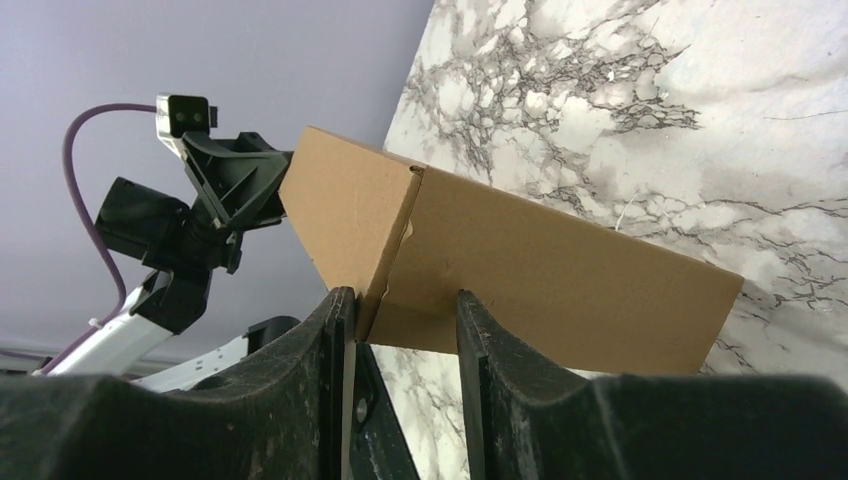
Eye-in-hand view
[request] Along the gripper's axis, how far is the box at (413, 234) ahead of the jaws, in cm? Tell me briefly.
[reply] 0.9cm from the fingertips.
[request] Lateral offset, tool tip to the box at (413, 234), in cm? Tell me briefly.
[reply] Looks like 0.1cm to the right.
